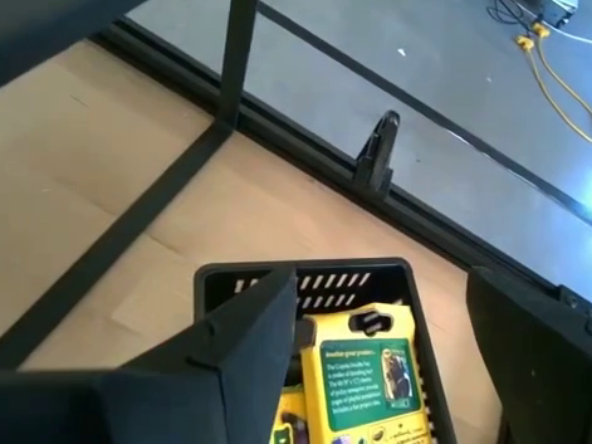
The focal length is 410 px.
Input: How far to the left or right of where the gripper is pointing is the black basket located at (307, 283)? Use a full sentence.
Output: I need to move sideways to line up with the black basket located at (307, 283), and the move is 3.3 centimetres to the left.
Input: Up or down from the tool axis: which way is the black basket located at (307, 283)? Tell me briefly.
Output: The gripper should go down.
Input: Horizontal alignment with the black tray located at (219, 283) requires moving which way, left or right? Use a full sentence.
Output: Horizontally, the black tray located at (219, 283) is offset from the gripper to the left.
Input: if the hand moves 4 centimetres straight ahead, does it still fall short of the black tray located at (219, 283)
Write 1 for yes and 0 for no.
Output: 1
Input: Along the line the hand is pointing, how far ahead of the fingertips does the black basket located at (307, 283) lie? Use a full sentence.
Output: The forward offset of the black basket located at (307, 283) from the gripper's fingertips along the gripper's axis is 9.3 centimetres.
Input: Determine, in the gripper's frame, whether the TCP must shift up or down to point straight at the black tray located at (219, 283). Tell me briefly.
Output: It's down in the gripper's frame.
